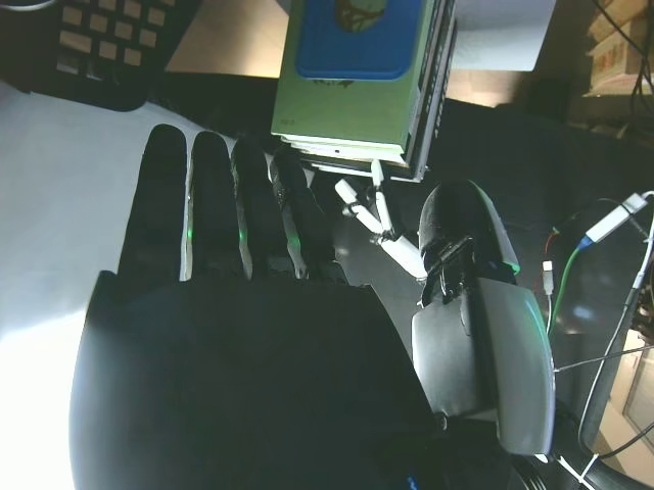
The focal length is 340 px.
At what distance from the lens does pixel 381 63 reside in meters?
0.443

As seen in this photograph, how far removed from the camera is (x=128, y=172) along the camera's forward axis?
45.2cm

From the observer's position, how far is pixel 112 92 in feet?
1.185

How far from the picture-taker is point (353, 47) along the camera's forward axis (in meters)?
0.455

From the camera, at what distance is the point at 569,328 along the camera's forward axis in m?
0.963

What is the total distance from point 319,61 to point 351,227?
55.9cm

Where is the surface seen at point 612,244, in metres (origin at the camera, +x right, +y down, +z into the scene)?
(0.800, -0.071, 0.966)

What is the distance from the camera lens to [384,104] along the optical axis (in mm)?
447

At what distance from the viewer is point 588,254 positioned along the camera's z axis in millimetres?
971

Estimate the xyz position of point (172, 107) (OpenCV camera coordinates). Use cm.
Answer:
(-24.3, -23.7, 49.2)

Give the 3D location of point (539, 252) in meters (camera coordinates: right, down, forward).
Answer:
(0.580, -0.047, 0.970)

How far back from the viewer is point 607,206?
38.01 inches

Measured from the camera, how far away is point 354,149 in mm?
503
